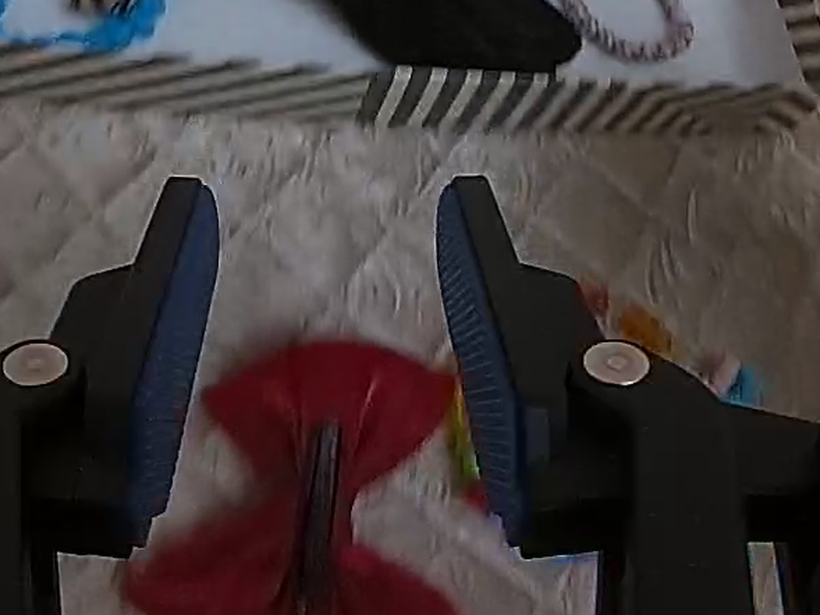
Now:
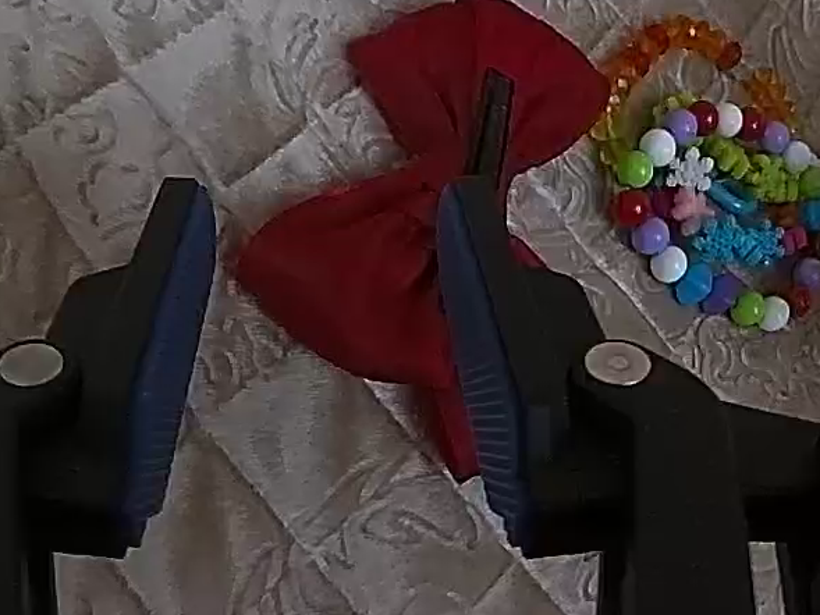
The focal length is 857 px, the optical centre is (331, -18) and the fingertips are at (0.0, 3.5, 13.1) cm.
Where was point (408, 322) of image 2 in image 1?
out of view
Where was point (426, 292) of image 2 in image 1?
[278, 611]
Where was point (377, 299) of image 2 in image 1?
out of view
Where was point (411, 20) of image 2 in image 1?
[252, 369]
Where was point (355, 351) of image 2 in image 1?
out of view
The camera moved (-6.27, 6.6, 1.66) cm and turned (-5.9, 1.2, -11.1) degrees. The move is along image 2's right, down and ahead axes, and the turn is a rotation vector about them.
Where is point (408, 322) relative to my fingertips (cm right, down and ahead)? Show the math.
Match in image 1: out of view, so can't triangulate
Depth: about 15.7 cm
Right of the camera: about 1.5 cm
Down from the camera: about 6.6 cm
From the fingertips = (right, down, depth) - fingertips = (1.5, 6.6, 15.7) - (0.0, 3.5, 13.1) = (1.5, 3.1, 2.6) cm
Between the fingers? no
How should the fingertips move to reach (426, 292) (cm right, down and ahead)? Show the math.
Match in image 1: (278, 611)
Lens distortion: too large to triangulate
Depth: about 16.1 cm
Right of the camera: about 1.9 cm
Down from the camera: about 6.1 cm
From the fingertips = (right, down, depth) - fingertips = (1.9, 6.1, 16.1) - (0.0, 3.5, 13.1) = (1.9, 2.6, 3.0) cm
Between the fingers? no
